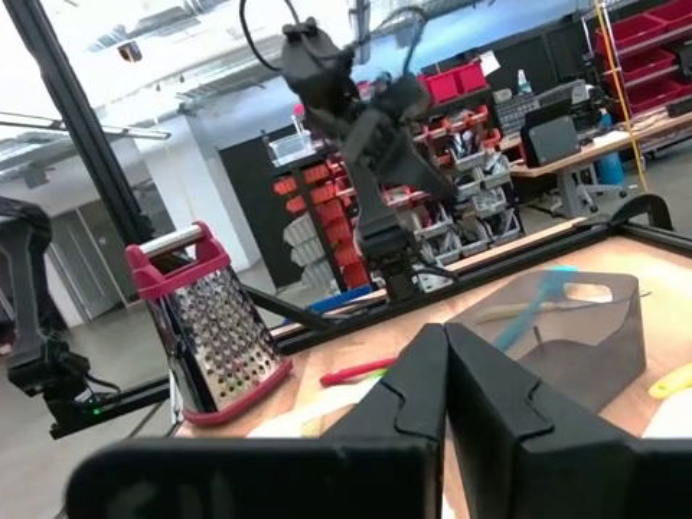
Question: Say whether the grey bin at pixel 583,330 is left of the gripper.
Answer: nope

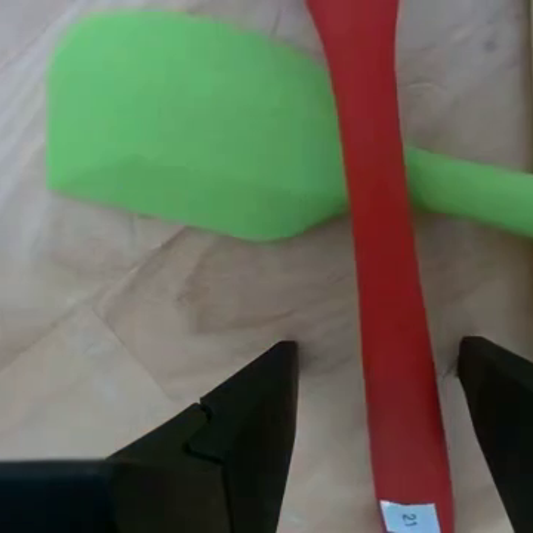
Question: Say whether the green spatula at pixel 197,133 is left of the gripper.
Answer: yep

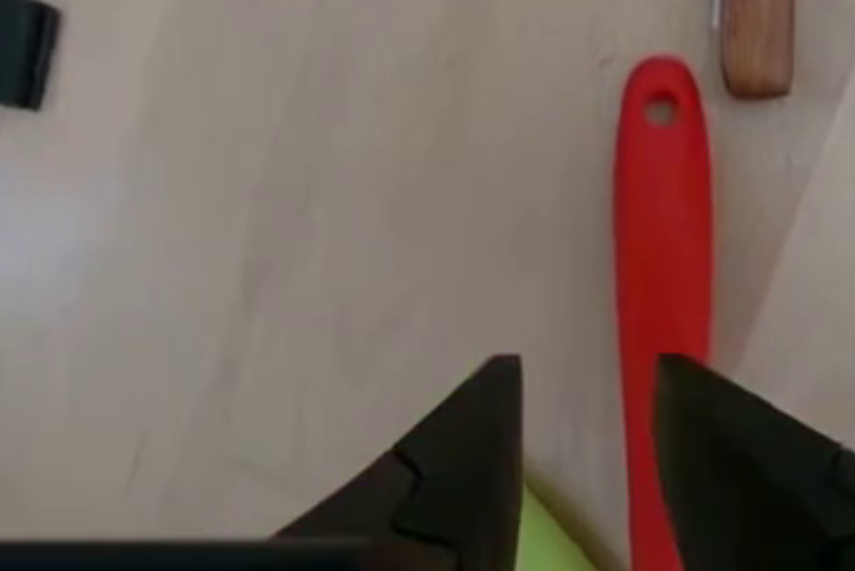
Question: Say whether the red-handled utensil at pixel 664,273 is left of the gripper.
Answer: nope

